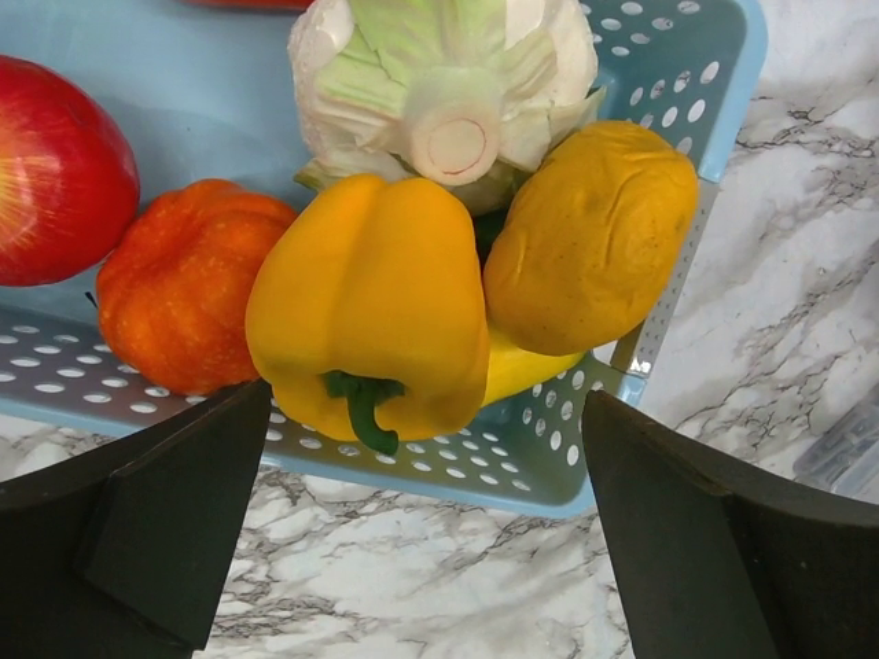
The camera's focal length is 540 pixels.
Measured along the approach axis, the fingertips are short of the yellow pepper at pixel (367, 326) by 1.0 cm.
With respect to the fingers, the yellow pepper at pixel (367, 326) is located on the left.
